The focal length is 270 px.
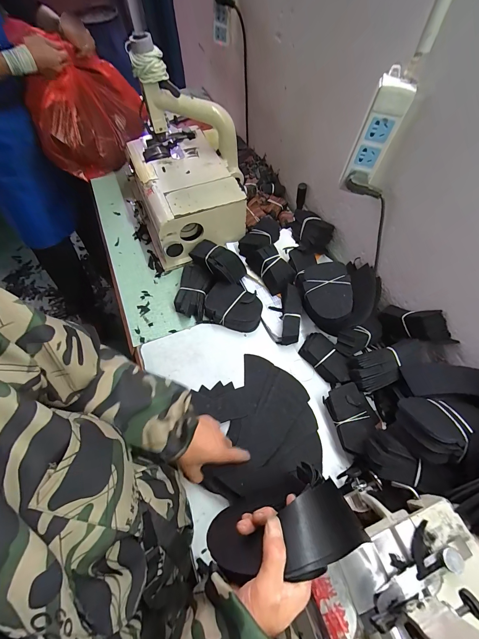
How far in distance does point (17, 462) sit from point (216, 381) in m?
0.39

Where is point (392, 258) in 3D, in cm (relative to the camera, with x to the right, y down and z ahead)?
(31.2, -12.5, 56.0)

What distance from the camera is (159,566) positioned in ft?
1.07

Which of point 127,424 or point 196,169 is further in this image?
point 196,169

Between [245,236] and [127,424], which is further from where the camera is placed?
[245,236]

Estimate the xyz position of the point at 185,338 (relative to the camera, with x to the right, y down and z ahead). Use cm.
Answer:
(-12.1, 4.2, 61.7)

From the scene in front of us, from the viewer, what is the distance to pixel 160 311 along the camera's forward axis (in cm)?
65.7

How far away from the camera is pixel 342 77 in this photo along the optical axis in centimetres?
68.3

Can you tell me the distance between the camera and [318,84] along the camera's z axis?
689 mm

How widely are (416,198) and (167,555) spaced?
65.7 centimetres

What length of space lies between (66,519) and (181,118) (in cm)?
80.8

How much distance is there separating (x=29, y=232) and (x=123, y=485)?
121.8 centimetres

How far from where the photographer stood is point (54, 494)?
208 mm

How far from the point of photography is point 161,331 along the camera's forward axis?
2.077ft

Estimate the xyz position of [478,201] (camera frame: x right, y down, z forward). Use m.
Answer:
(0.388, -0.192, 0.445)

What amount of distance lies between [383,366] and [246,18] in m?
0.89

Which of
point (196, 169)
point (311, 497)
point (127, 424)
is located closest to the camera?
point (311, 497)

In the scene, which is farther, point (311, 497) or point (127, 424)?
point (127, 424)

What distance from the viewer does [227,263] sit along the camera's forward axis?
2.093 feet

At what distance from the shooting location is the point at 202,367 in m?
0.59

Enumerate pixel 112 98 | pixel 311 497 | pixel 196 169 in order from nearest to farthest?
pixel 311 497, pixel 196 169, pixel 112 98

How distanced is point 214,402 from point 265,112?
2.686 feet

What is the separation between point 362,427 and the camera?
1.599 ft
